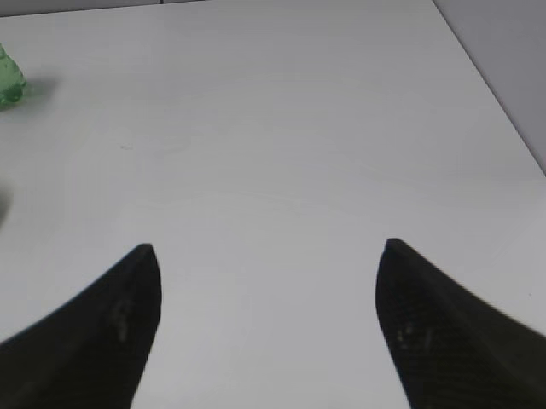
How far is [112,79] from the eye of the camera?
1.675 feet

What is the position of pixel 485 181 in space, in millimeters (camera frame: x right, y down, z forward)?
(200, -7, 399)

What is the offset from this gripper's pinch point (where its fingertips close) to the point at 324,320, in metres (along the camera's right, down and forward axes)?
(0.039, 0.076, 0.200)

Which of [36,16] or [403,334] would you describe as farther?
[36,16]

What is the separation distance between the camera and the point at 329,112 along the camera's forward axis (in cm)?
46.5

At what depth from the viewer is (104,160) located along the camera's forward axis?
430 mm

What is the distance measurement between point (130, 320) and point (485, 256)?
1.085ft

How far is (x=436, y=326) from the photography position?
0.288 feet

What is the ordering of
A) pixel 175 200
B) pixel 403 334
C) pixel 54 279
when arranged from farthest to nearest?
pixel 175 200, pixel 54 279, pixel 403 334

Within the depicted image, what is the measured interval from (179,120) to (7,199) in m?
0.18

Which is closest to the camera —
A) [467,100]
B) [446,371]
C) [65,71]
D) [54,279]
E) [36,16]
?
[446,371]

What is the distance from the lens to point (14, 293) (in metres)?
0.34

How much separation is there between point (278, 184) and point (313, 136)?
0.07 meters

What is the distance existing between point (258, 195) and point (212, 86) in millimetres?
174

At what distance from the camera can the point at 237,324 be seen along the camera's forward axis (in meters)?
0.32

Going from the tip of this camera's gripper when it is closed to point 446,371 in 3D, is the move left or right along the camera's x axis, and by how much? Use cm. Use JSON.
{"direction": "right", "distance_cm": 3.5}

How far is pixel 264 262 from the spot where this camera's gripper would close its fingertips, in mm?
235

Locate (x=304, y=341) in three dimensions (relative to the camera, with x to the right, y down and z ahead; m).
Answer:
(0.022, 0.113, 0.312)

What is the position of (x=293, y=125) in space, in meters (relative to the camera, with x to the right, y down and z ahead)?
(0.021, -0.069, 0.453)

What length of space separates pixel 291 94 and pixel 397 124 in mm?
124

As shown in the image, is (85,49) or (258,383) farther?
(85,49)

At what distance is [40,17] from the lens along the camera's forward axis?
0.60 m

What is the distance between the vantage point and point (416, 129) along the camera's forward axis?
1.454 ft

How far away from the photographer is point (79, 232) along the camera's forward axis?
0.38 meters

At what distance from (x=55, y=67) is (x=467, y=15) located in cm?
51.8

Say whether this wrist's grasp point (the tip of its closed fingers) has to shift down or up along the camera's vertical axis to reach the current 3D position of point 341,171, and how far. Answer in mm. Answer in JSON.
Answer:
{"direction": "up", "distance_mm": 42}

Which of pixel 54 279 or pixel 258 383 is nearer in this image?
pixel 258 383
